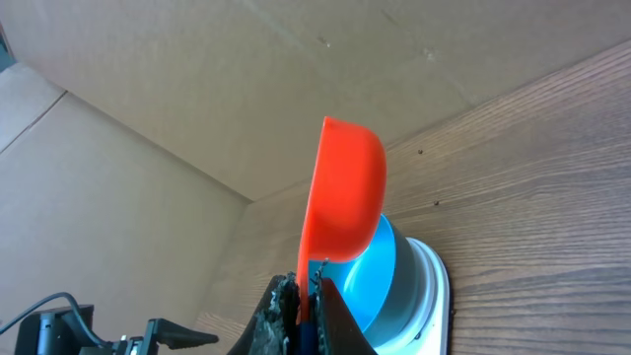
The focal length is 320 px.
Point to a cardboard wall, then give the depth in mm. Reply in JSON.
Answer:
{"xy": [197, 80], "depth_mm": 625}

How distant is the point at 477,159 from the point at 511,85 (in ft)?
0.38

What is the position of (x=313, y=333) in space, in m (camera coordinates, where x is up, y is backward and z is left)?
(-0.036, -0.073, 0.000)

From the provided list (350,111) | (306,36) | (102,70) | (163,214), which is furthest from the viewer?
(163,214)

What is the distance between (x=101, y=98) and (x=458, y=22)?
32.06 inches

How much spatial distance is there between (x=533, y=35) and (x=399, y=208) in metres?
0.28

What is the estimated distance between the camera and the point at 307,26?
1.481ft

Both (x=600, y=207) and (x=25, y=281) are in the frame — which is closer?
(x=600, y=207)

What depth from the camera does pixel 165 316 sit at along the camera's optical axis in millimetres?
900

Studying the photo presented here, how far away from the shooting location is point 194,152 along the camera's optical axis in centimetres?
89.1

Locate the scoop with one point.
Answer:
(344, 192)

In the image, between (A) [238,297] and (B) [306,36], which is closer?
(B) [306,36]

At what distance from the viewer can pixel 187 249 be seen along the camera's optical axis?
37.53 inches

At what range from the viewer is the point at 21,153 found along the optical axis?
76.7cm

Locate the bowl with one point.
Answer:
[383, 281]

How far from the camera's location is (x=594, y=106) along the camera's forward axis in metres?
0.34

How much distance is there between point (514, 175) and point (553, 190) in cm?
4.9

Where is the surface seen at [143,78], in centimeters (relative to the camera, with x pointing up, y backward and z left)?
(20.6, -67.2, 35.7)

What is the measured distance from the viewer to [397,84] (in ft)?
1.60

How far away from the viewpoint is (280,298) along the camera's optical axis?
0.249 ft
